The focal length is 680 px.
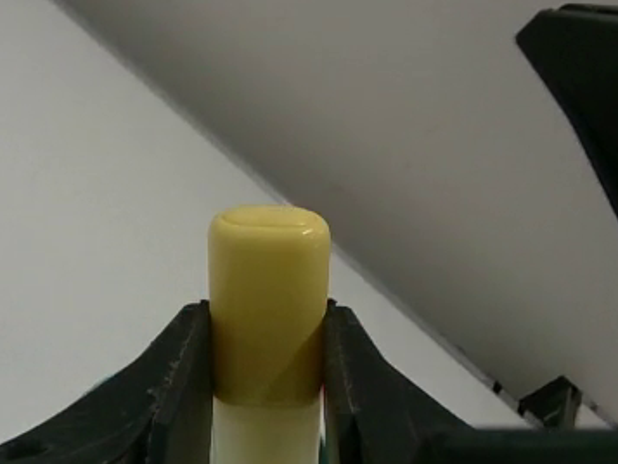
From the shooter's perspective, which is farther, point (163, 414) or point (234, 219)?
point (234, 219)

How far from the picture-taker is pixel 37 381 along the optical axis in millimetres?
361

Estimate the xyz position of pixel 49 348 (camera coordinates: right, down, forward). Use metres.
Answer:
(-0.146, 0.066, 0.377)

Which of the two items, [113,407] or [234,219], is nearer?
[113,407]

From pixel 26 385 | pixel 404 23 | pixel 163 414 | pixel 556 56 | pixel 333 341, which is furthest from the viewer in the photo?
pixel 404 23

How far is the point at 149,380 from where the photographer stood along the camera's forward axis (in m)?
0.101

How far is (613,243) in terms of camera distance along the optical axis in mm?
546

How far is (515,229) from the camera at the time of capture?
57.2cm

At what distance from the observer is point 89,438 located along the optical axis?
78 mm

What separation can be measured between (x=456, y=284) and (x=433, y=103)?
17.1 centimetres

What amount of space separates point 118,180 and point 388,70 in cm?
23.2

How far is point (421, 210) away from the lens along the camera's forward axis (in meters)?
0.598

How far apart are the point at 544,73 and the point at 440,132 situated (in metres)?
0.378

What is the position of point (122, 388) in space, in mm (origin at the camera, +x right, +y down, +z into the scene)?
(-27, 23, 97)

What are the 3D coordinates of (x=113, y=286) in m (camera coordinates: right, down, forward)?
(-0.124, 0.035, 0.427)

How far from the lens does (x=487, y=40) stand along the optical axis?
0.510m

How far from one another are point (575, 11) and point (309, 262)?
0.106m

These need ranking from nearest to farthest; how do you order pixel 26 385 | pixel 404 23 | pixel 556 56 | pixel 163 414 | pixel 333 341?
1. pixel 163 414
2. pixel 333 341
3. pixel 556 56
4. pixel 26 385
5. pixel 404 23

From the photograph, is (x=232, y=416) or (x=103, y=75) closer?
(x=232, y=416)

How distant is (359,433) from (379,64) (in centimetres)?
50.0

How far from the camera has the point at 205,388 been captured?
0.395 feet

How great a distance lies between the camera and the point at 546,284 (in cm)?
58.5

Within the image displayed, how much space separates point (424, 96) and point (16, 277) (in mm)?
336
